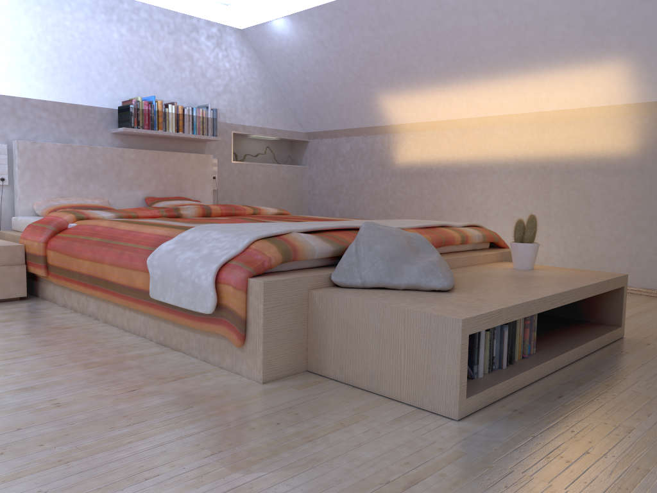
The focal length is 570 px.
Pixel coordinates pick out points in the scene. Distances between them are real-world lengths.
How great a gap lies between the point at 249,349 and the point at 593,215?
3.13m

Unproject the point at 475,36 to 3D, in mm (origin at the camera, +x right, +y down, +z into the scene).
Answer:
(1065, -1526, 4131)

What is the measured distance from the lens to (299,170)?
6106 mm

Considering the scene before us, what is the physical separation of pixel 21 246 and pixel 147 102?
176 centimetres

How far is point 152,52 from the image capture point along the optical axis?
480cm

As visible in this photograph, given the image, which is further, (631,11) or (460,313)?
(631,11)

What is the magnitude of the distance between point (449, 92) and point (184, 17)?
2.40m

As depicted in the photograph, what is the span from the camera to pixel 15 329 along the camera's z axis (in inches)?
104

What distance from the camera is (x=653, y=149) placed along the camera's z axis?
3.85 metres

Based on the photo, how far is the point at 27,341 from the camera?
2.45m

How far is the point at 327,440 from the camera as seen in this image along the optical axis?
152 centimetres

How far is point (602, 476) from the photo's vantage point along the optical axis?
1358 mm

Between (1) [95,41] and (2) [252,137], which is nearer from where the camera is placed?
(1) [95,41]

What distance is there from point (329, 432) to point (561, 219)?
10.9 ft

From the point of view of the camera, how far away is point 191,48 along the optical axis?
5.06 metres

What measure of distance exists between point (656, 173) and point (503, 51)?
1347 mm

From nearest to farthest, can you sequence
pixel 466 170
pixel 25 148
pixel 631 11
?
pixel 631 11 → pixel 25 148 → pixel 466 170

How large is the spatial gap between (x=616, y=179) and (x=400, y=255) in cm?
259

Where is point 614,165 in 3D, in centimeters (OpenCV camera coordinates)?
(203, -57, 403)

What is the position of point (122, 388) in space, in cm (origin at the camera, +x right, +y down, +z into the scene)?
(-69, 47, 190)

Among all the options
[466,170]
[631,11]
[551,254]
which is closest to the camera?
[631,11]

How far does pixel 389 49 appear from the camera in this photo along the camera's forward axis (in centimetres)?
465

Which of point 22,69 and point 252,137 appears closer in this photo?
point 22,69
